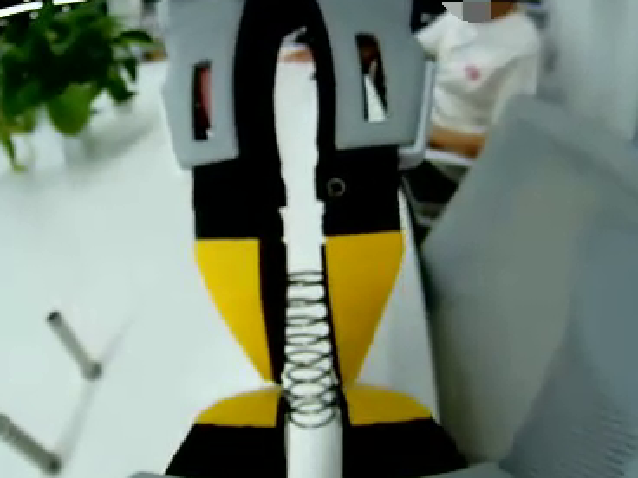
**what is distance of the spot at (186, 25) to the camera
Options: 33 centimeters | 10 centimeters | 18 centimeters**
10 centimeters

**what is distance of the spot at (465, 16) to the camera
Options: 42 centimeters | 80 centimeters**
80 centimeters

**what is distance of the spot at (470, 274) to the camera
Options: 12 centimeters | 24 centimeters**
24 centimeters

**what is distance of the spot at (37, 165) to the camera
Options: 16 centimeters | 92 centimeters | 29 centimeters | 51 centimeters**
51 centimeters

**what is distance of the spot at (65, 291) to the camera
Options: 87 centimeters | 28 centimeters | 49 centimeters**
28 centimeters

